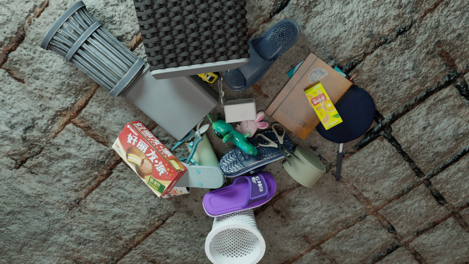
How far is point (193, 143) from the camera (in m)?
1.04
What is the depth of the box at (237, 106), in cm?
102.3
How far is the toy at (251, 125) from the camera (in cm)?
109.0
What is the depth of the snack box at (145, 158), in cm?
107.3
